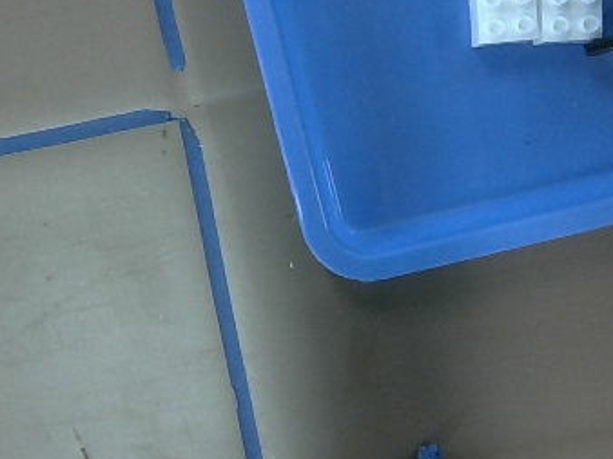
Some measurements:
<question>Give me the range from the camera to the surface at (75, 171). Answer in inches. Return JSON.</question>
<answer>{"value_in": 19.3}</answer>
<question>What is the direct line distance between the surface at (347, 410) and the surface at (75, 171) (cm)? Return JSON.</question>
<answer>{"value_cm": 21.8}</answer>
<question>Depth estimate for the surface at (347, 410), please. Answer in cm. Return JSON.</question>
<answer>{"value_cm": 51.5}</answer>
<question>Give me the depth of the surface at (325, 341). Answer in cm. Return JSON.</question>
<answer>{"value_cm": 50.9}</answer>
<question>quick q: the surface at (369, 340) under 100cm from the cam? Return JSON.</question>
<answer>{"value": true}</answer>
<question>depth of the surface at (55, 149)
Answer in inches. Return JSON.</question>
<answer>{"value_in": 19.3}</answer>
